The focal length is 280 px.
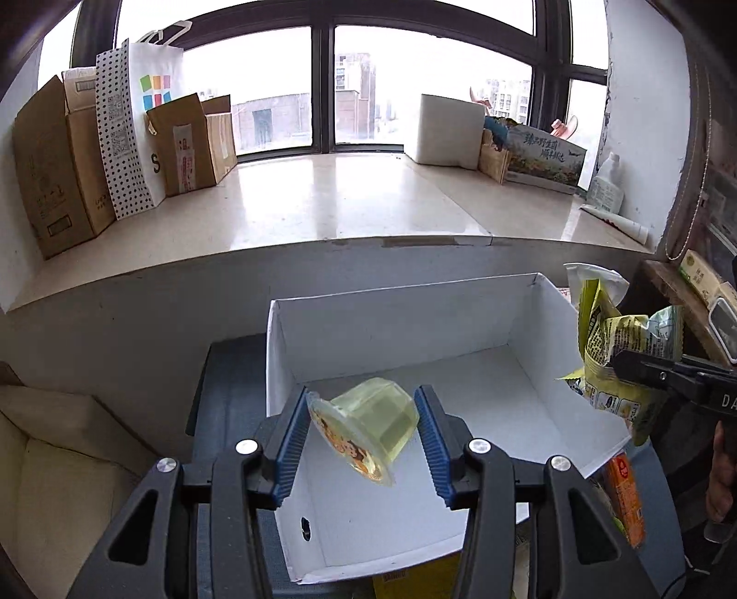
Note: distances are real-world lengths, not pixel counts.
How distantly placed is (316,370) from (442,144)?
58.1cm

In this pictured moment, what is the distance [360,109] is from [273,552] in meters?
0.924

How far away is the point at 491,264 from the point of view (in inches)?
13.41

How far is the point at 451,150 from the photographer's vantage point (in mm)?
563

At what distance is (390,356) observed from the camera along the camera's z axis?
300 mm

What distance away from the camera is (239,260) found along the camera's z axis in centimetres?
28.1

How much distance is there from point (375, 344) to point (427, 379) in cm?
7.9

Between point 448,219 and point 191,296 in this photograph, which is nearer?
point 191,296

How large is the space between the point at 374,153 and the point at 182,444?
92.2cm

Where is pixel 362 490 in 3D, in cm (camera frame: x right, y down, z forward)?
(-0.1, 15.4, 22.3)

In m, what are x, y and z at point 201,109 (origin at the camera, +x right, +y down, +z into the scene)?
(-0.307, -0.398, 0.358)

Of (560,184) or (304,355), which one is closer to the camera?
(304,355)

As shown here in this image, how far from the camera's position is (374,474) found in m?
0.100

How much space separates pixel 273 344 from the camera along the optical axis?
20.2 centimetres

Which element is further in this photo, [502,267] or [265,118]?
[265,118]

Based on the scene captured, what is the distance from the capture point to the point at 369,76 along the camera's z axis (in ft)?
1.870

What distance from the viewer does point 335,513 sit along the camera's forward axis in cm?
20.5

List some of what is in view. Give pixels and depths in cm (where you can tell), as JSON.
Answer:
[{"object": "wide window ledge", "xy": [346, 202]}, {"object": "orange packet", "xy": [626, 497]}, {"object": "clear yellow jelly cup", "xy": [368, 425]}, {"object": "open white cardboard box", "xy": [392, 322], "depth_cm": 26.8}]
